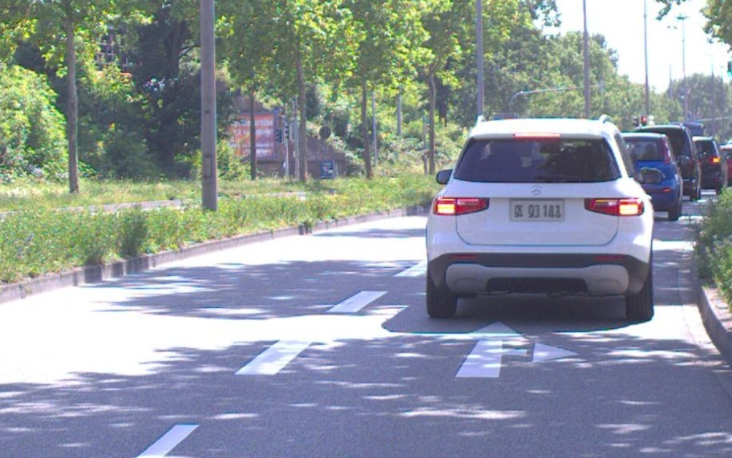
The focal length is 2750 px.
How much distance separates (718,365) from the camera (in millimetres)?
18700

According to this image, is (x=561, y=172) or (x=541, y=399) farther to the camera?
(x=561, y=172)

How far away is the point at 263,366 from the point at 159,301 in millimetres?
7038

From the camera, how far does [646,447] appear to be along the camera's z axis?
1379 centimetres

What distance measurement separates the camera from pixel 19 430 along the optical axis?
14286mm

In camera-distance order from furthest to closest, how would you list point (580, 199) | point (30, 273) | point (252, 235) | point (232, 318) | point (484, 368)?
point (252, 235) → point (30, 273) → point (232, 318) → point (580, 199) → point (484, 368)

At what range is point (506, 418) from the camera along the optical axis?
15.1m

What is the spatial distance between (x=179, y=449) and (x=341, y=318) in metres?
9.59

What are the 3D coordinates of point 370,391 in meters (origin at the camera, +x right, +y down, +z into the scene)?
(0.03, 0.97, 16.69)

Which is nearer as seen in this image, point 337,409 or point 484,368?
point 337,409

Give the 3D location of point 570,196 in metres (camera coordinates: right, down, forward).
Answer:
(1.57, -0.25, 21.20)

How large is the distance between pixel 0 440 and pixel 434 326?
8.53m

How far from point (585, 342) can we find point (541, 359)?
1663mm

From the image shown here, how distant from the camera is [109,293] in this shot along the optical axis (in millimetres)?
26119

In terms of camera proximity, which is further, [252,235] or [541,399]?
[252,235]

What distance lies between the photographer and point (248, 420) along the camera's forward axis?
14791 mm

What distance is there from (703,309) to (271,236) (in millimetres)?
14088

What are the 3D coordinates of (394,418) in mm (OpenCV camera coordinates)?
(153, 1027, 15047)

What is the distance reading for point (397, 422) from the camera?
14.6 metres

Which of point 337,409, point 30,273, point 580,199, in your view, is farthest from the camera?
point 30,273

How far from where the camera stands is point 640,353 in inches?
767

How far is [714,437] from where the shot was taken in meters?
14.2

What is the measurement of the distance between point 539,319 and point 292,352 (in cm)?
440
